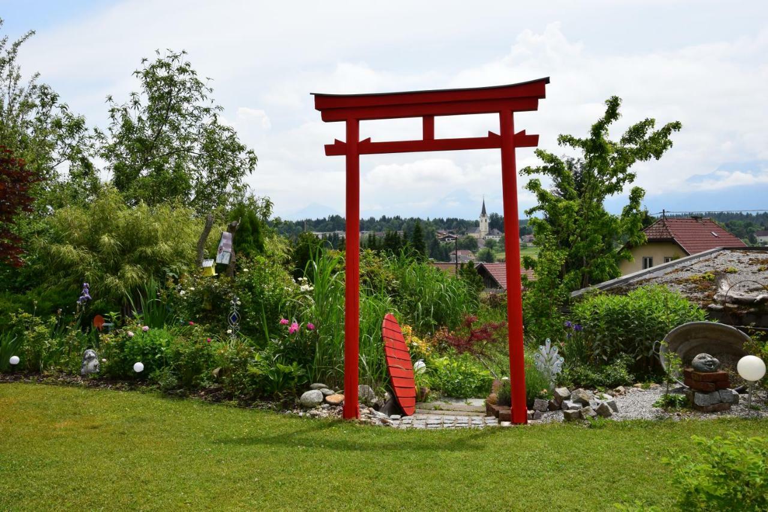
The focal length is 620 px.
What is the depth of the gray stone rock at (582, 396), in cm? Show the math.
Opposite edges: (570, 397), (594, 397)
True size ≈ 23.5 cm
Size in pixels = 594 − 570 = 24 px
Distance from the camera = focal length × true size / size in pixels = 620 × 23.5 / 24 = 607.1 cm
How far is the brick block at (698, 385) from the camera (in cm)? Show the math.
Opposite edges: (684, 384), (715, 388)
True size ≈ 29.9 cm
Size in pixels = √((715 − 684)² + (388 − 384)²) = 31 px
Distance from the camera = focal length × true size / size in pixels = 620 × 29.9 / 31 = 598.0 cm
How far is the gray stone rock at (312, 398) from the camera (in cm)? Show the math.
Opposite edges: (299, 399), (323, 399)
True size ≈ 25.2 cm
Size in pixels = 323 − 299 = 24 px
Distance from the camera = focal length × true size / size in pixels = 620 × 25.2 / 24 = 651.0 cm
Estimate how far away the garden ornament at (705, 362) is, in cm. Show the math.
Opposite edges: (690, 363), (719, 363)
True size ≈ 28.0 cm
Size in pixels = 719 − 690 = 29 px
Distance from the camera = focal length × true size / size in pixels = 620 × 28.0 / 29 = 598.6 cm
